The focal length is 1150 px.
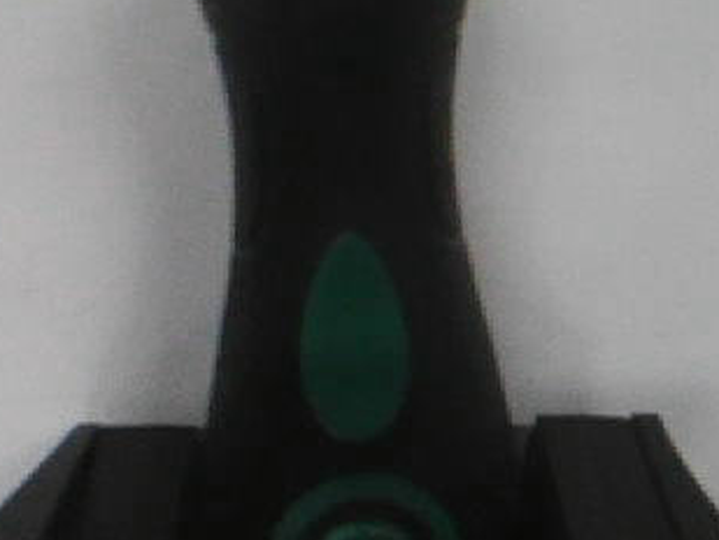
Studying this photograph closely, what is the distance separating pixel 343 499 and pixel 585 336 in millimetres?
40

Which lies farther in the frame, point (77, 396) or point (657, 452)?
point (77, 396)

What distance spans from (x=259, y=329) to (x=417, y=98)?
0.92 inches

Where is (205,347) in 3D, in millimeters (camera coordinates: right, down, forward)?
(-16, 8, 122)

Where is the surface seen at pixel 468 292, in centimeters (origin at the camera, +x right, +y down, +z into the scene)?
(1.0, 0.2, 10.1)

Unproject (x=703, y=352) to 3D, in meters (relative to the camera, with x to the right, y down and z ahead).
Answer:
(0.038, 0.009, 0.126)

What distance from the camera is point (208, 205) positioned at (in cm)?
11.8

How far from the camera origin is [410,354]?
9.6 cm

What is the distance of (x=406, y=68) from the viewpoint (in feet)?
0.30

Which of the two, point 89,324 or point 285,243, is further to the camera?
point 89,324

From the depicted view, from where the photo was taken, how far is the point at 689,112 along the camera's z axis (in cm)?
11.8

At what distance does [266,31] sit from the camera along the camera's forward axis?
9.1 centimetres

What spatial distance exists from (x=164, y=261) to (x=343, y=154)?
0.107ft

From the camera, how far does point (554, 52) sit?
0.376 feet

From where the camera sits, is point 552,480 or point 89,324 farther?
point 89,324

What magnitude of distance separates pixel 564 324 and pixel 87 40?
0.189ft

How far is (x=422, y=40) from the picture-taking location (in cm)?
9.3

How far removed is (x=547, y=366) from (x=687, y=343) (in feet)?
0.05

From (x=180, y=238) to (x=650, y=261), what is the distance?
0.163ft

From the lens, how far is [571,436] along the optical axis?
10.4cm

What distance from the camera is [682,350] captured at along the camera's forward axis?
12.6cm
